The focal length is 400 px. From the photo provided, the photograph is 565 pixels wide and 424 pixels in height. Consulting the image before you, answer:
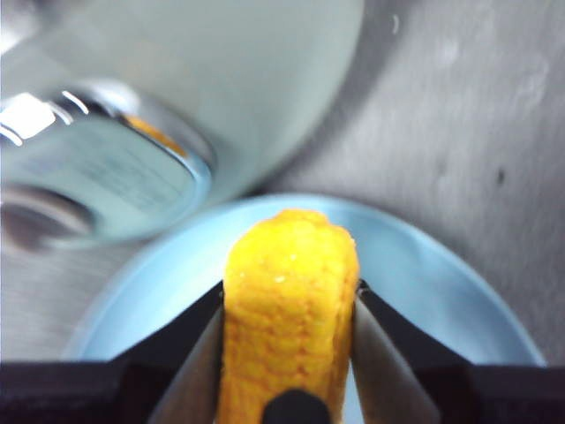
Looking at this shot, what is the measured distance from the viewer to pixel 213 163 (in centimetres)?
15.1

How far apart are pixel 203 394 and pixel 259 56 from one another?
0.11 m

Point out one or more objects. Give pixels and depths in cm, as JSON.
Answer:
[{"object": "blurred steamer panel", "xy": [98, 169], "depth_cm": 12.7}, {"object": "bumpy yellow corn", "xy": [290, 309], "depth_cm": 9.6}, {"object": "plate", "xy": [441, 292], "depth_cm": 15.4}]

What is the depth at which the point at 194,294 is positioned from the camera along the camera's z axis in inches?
7.58

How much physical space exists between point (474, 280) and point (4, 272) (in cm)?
27.2

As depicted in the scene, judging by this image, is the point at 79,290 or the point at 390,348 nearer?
the point at 390,348

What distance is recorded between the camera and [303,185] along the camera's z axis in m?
0.20

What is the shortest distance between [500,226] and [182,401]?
0.14 m

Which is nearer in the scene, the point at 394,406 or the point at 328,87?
the point at 394,406

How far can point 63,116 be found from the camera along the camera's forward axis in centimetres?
11.1

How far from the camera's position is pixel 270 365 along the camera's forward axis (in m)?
0.10

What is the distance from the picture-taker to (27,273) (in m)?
0.25

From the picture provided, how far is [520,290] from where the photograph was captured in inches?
6.15

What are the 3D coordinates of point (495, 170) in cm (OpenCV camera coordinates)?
(9.0, -1.8, 17.5)

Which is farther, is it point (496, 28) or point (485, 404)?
point (496, 28)

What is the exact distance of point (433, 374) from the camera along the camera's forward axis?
0.08 m

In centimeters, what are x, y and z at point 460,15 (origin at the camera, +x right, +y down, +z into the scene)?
(8.9, -10.2, 20.8)

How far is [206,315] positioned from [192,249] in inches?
3.96
